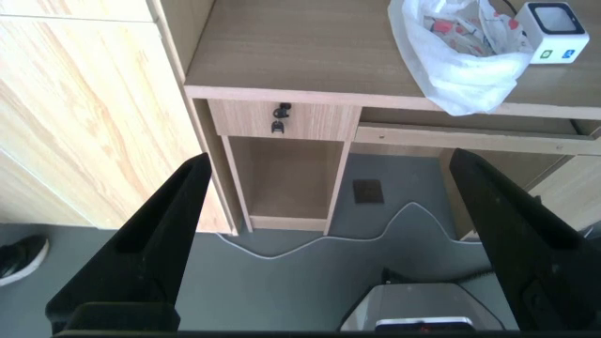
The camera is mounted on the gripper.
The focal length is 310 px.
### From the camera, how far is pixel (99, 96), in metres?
I'd estimate 0.563 metres.

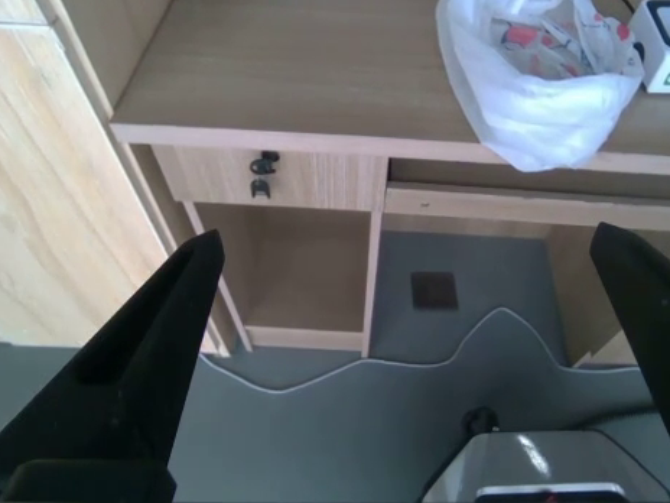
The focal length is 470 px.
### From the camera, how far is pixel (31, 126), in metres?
I'd estimate 0.571 metres.

